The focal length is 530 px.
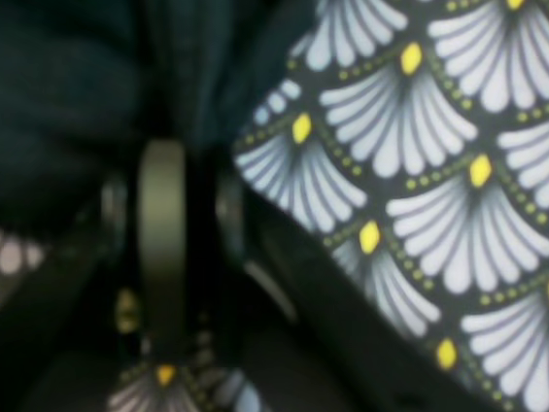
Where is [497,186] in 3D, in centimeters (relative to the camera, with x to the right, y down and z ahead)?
(4.6, -0.4, 12.2)

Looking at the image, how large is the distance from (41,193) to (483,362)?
3.96 inches

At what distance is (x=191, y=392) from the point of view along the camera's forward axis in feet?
0.379

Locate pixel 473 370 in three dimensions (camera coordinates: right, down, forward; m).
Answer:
(0.041, 0.035, 0.119)

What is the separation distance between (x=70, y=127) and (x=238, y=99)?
0.120 ft

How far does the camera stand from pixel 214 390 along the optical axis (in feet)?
0.380

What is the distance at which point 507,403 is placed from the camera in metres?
0.119

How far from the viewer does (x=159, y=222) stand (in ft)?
0.298

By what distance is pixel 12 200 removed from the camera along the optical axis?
0.356 feet

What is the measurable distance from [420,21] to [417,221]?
0.143 ft

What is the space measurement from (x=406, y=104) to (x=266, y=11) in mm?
36

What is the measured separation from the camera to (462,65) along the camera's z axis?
123 millimetres

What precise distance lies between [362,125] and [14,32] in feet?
0.263

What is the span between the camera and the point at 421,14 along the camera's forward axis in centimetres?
12.4

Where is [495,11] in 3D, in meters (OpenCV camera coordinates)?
(0.047, -0.042, 0.124)

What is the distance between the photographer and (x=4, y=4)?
0.370ft

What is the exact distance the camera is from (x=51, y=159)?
4.31 inches

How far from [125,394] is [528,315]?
88mm
